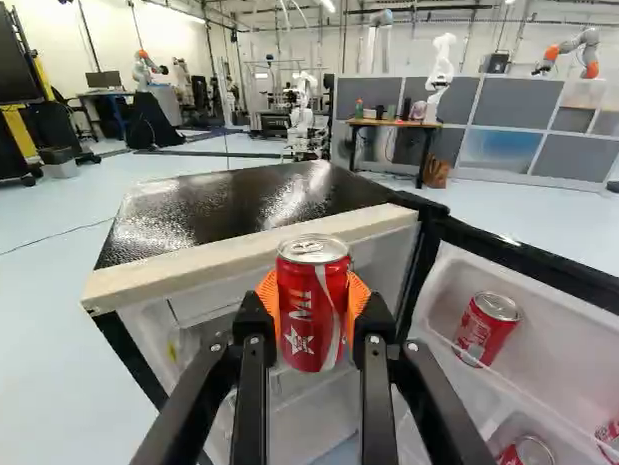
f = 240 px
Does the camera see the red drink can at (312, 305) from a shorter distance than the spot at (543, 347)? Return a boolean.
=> True
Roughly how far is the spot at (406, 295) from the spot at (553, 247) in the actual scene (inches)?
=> Approximately 82.9in.
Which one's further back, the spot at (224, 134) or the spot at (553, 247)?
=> The spot at (224, 134) is more distant.
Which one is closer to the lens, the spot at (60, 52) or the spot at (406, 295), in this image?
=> The spot at (406, 295), it seems.
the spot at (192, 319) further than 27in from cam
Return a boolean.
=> False
